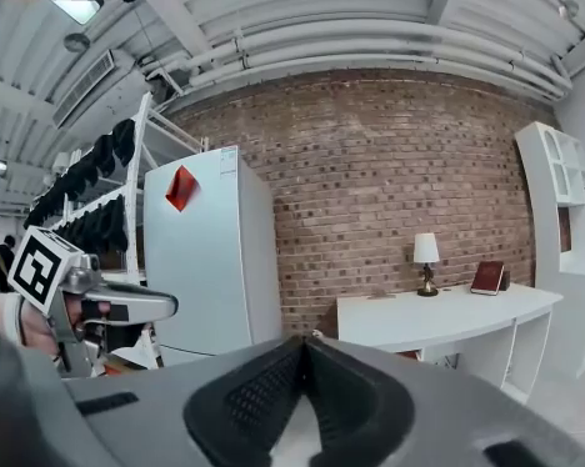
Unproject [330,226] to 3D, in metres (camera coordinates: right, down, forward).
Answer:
(0.249, -0.046, 1.213)

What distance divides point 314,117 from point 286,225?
0.828 meters

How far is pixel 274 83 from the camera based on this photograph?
137.3cm

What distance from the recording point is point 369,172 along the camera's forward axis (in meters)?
1.181

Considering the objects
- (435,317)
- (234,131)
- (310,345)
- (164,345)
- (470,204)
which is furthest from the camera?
(234,131)

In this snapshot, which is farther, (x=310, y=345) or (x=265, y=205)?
(x=265, y=205)

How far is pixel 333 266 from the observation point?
1.194 metres

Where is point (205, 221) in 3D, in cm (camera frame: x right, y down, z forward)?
(-33.4, -4.8, 69.5)

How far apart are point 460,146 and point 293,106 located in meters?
1.316

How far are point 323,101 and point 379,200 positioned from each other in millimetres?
871

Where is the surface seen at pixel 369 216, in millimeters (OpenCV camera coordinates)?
(499, -114, 1166)

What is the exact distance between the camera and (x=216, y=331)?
2.190 feet

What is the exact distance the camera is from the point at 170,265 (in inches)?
28.33

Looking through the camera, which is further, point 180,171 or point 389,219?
point 389,219

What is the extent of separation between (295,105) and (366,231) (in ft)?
3.599

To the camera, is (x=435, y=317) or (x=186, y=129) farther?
(x=186, y=129)

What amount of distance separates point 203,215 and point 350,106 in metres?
1.285

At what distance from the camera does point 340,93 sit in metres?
1.255

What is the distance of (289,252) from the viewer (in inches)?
49.51

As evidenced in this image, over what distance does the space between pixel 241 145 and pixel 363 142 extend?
899mm

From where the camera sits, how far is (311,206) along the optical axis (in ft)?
4.088

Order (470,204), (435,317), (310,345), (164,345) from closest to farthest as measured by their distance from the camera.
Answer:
1. (310,345)
2. (435,317)
3. (164,345)
4. (470,204)

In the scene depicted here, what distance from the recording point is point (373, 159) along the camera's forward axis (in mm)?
1180
